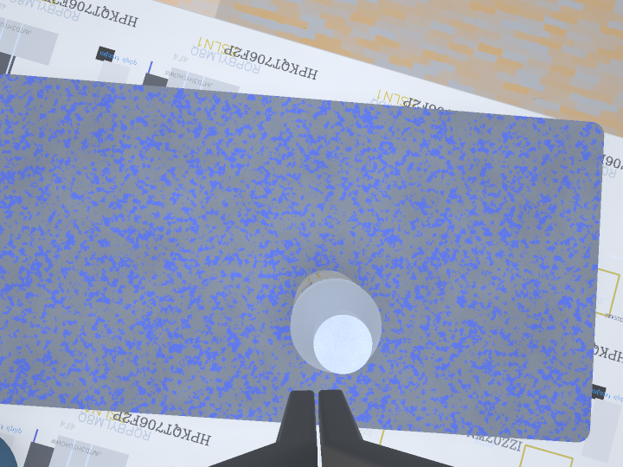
**Question:** Camera-wise, the bottle at pixel x=336, y=324 or the point at x=369, y=4, which is closer?
**Answer:** bottle at pixel x=336, y=324

**Question:** Taking 10 cm as the threshold, is the point at x=302, y=374 beyond it from the camera?
**Answer:** yes

**Question:** Depth reading at the point at x=580, y=176, in centimeters?
**Answer:** 31

**Question:** Does the gap between the lens and the point at x=350, y=329 exceed 10 cm?
**Answer:** yes

**Question:** Please report the distance between the lens and the point at x=613, y=142. In centimeters, please.
**Answer:** 32

**Question:** Where along the depth axis is the point at x=597, y=227, counting from the camera, in centimeters?
**Answer:** 31

**Question:** What depth does the camera see the point at x=270, y=301 at, in centimeters?
**Answer:** 31

